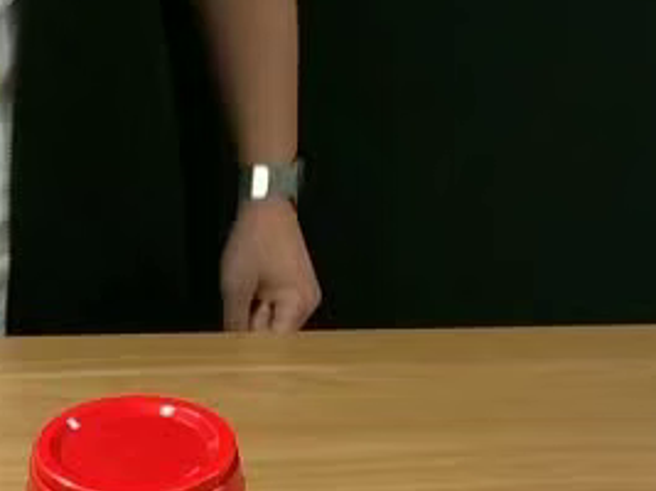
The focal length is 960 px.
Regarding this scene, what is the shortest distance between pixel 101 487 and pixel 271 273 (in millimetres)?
437

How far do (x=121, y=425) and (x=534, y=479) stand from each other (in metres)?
0.271

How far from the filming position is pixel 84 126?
2.033 ft

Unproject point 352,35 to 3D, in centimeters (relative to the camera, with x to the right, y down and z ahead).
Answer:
(1.8, -18.7, 89.4)

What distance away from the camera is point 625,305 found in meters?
1.093

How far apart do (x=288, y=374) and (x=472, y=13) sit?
1.550 feet

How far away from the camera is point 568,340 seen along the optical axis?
66.5cm

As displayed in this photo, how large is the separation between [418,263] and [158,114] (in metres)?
0.415

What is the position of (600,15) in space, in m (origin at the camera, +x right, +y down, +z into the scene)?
(0.250, -0.213, 0.973)

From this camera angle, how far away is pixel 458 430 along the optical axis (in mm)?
533

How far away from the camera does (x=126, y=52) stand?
0.623 m

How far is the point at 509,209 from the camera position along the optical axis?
1.007 m

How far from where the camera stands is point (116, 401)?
0.294 meters

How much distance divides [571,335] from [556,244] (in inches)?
14.99

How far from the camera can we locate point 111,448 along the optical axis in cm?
27.3

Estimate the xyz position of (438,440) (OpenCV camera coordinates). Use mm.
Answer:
(58, 106, 522)

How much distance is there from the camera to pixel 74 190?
24.75 inches
